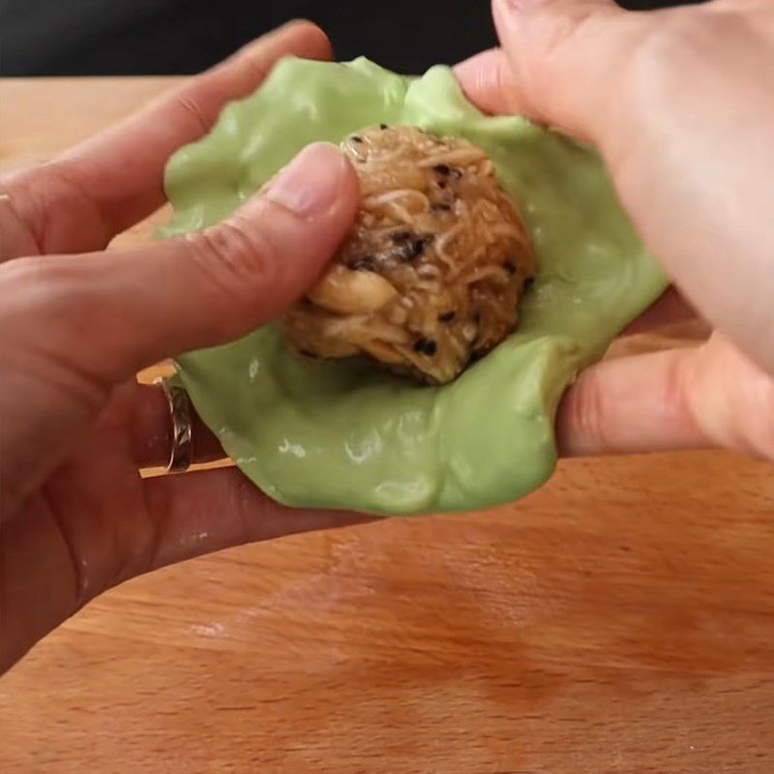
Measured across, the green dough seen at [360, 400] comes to 97 millimeters.
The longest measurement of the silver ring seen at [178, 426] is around 19 millimeters.
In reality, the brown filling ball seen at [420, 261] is 46 millimeters wide.
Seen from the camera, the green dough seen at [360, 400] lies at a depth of 360 millimeters.
